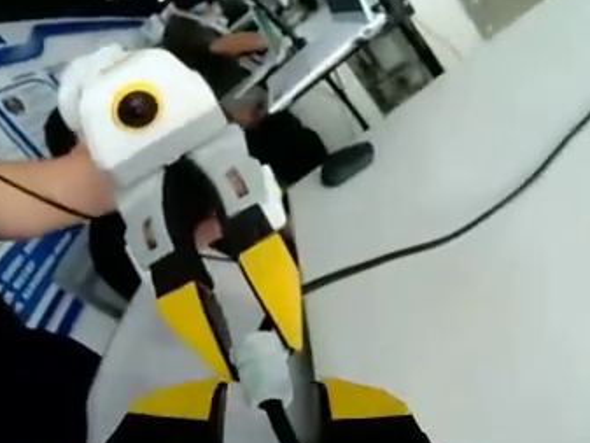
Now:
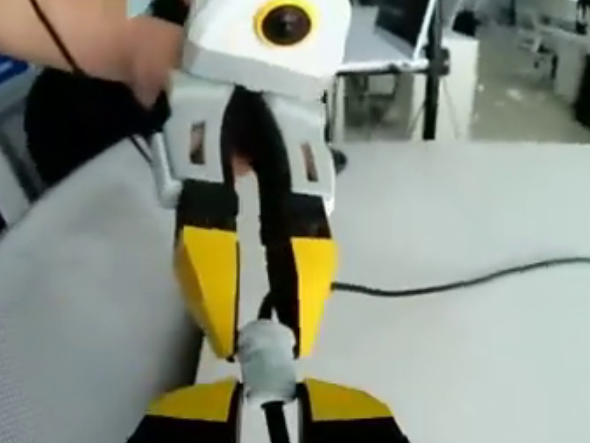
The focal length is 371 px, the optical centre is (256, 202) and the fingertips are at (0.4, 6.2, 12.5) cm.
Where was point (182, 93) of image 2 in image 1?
[128, 203]
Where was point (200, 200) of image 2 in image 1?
[163, 274]
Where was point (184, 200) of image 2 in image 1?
[155, 281]
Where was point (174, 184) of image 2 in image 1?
[147, 274]
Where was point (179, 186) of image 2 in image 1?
[149, 273]
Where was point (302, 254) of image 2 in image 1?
[250, 263]
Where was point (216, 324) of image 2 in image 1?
[212, 359]
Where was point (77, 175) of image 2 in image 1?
[136, 297]
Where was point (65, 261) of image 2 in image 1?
[157, 366]
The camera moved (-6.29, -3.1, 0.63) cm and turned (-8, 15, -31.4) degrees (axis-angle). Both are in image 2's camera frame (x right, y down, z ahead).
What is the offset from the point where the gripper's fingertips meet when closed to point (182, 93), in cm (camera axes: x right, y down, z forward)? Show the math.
In image 1: (128, 203)
Lens distortion: small
Without the rotation = (128, 203) rotated by (8, -15, 31.4) degrees = (43, 43)
Disparity in x = 43 - 182 = -139 px
Pixels from centre = 43 - 256 = -213 px
Depth = (focal length × move right - pixels from centre × move ahead) / disparity = (371 × (-6.29) - (-213) × 0.63) / (-139) = (-2333.59 - (-134.19)) / (-139) = -2199.4 / (-139) = 15.8 cm
Right of the camera ≈ -3.3 cm
Down from the camera ≈ -4.8 cm
Offset = (right, down, depth) - fingertips = (-3.3, -4.8, 15.8) - (0.4, 6.2, 12.5) = (-3.7, -11.0, 3.3) cm
Would the fingertips close on that exact spot? no
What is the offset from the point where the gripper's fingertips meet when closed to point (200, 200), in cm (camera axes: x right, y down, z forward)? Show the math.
In image 1: (163, 274)
Lens distortion: small
Without the rotation = (163, 274) rotated by (8, -15, 31.4) degrees = (42, 136)
Disparity in x = 42 - 200 = -158 px
Pixels from centre = 42 - 256 = -214 px
Depth = (focal length × move right - pixels from centre × move ahead) / disparity = (371 × (-6.29) - (-214) × 0.63) / (-158) = (-2333.59 - (-134.82)) / (-158) = -2198.77 / (-158) = 13.9 cm
Right of the camera = (x - centre x) × depth / focal length = (200 - 256) × 13.9 / 371 = -2.1 cm
Down from the camera = (y - centre y) × depth / focal length = (200 - 202) × 13.9 / 371 = -0.1 cm
Offset = (right, down, depth) - fingertips = (-2.1, -0.1, 13.9) - (0.4, 6.2, 12.5) = (-2.5, -6.3, 1.4) cm
Would the fingertips close on that exact spot? no
